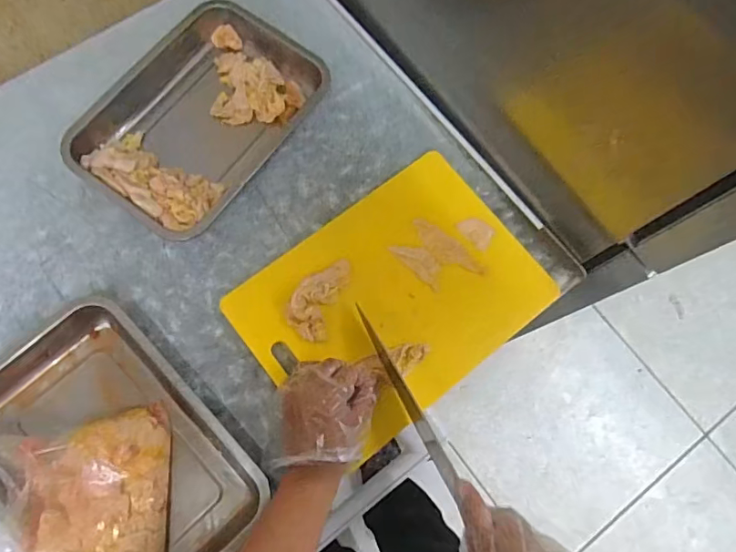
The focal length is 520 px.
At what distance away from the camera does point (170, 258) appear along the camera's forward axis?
0.62 metres

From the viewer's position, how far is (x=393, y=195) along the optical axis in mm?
665

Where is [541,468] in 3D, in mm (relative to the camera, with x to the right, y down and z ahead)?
(467, 524, 1441)

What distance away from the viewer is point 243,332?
59.0 centimetres

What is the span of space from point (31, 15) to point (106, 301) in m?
0.59

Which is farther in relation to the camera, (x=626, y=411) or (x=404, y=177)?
(x=626, y=411)

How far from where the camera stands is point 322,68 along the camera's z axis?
0.68 meters

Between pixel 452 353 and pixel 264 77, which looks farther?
pixel 264 77

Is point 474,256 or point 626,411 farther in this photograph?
point 626,411

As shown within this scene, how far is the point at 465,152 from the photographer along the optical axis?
718 mm

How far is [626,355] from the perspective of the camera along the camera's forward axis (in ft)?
5.12

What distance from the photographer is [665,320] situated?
1626mm

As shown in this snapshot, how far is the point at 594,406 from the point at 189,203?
4.266ft

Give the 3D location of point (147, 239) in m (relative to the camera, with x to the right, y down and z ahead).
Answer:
(-0.278, -0.046, 0.626)

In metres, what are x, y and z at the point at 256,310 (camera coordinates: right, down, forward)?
(-0.132, 0.040, 0.595)

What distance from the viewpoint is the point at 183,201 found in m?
0.60

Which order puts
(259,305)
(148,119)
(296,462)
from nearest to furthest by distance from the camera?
(296,462) < (259,305) < (148,119)

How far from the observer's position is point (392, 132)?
71.2 centimetres

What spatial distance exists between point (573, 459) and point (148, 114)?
135.3 cm

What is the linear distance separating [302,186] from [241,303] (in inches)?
7.10

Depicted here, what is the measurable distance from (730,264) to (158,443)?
1.72 meters

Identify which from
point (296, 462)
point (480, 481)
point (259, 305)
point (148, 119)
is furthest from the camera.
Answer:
point (480, 481)

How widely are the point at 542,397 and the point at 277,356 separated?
3.581ft
